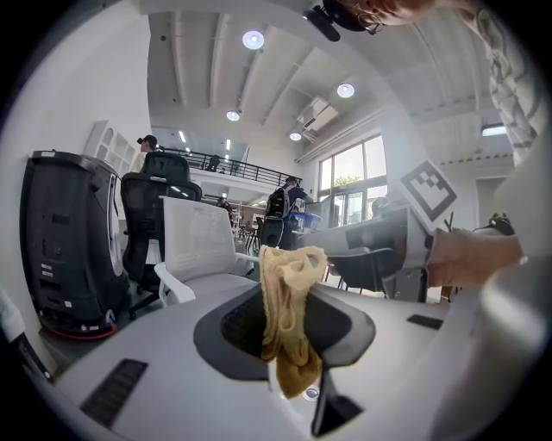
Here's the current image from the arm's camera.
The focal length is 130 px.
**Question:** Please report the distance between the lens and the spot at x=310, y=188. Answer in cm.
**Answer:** approx. 599.4 centimeters

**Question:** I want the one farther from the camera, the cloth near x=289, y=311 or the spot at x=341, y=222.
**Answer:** the spot at x=341, y=222

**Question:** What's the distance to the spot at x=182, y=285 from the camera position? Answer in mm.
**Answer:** approx. 332 millimeters

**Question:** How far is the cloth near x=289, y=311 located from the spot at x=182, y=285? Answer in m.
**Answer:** approx. 0.420 meters

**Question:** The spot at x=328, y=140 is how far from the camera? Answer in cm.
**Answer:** approx. 462.8 centimeters

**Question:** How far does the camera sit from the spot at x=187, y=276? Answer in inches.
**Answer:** approx. 23.1 inches

